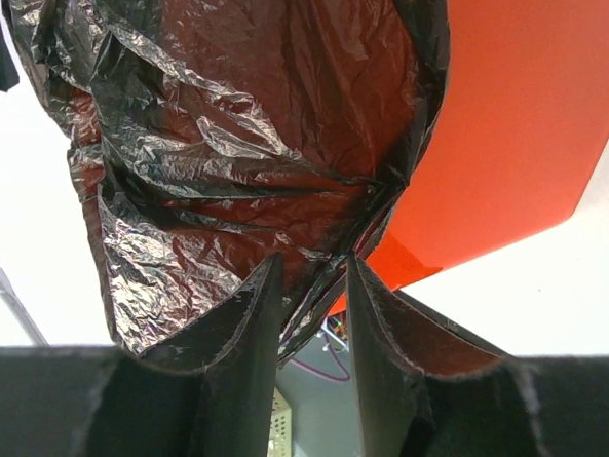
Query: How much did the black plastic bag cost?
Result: I can't tell its price from the photo.
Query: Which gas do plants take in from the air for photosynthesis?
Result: Carbon dioxide.
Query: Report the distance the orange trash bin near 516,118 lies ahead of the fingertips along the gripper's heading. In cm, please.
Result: Roughly 14.4 cm.
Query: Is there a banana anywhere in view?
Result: No, there's no banana.
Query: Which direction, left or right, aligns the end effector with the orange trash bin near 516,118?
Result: Right.
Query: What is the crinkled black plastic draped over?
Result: A bright orange-red object.
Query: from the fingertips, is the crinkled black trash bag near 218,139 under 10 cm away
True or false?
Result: True.
